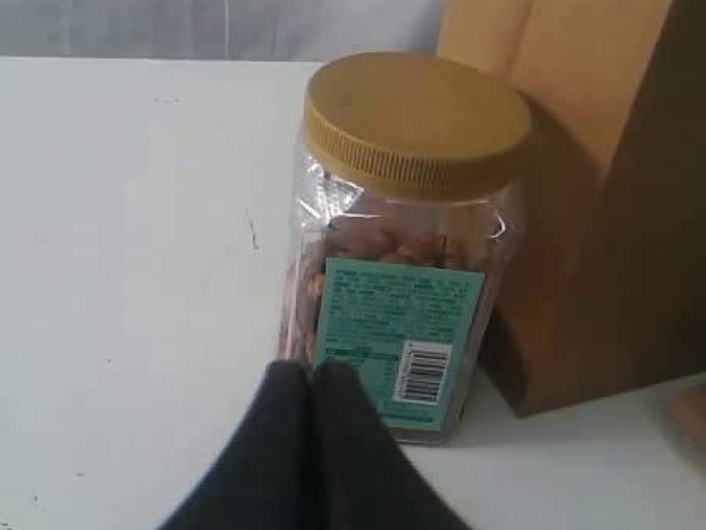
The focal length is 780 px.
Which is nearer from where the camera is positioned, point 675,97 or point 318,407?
point 318,407

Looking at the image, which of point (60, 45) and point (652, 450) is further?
point (60, 45)

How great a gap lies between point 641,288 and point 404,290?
118 millimetres

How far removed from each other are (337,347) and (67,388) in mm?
140

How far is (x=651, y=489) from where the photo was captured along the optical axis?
371mm

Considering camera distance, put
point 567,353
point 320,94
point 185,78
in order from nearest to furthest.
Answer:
point 320,94 < point 567,353 < point 185,78

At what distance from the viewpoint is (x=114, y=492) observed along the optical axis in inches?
12.96

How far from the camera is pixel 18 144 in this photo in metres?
0.542

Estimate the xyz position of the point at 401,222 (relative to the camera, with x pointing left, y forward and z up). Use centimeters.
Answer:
(-1.7, 27.8, 1.5)

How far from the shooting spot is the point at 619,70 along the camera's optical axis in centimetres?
28.7

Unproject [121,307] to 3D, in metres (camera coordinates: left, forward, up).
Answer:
(0.126, 0.419, -0.023)

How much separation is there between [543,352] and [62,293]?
25.3 centimetres

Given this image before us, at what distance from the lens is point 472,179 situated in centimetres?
26.0

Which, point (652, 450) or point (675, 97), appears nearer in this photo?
point (675, 97)

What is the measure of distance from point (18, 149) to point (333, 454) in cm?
51.4

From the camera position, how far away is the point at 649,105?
11.24 inches

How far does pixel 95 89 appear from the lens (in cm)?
62.5

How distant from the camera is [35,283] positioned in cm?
42.5

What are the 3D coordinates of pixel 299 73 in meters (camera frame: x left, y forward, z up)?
(0.048, 0.697, 0.174)

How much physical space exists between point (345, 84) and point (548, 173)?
9.9 cm

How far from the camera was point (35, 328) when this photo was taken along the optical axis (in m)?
0.399

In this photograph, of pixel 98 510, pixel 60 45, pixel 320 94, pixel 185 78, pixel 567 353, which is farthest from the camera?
pixel 60 45
